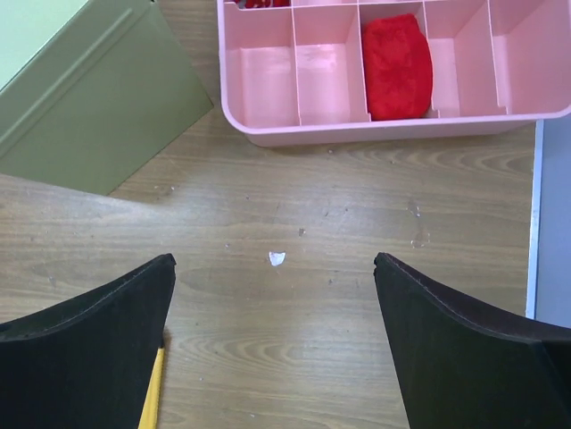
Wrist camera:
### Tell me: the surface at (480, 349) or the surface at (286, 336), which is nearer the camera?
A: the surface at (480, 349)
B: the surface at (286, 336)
A

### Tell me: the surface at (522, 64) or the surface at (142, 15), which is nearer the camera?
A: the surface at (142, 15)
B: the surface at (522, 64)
A

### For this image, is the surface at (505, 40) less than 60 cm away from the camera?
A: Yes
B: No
A

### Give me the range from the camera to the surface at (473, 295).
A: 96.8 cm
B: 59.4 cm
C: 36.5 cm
C

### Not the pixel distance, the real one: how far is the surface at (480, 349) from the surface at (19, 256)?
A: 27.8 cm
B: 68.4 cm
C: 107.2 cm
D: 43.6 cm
D

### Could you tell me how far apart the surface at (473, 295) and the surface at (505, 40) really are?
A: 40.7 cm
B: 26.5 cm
B

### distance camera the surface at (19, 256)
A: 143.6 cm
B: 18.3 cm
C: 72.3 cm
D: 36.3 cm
D

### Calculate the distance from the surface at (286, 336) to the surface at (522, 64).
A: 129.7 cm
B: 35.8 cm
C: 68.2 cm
B

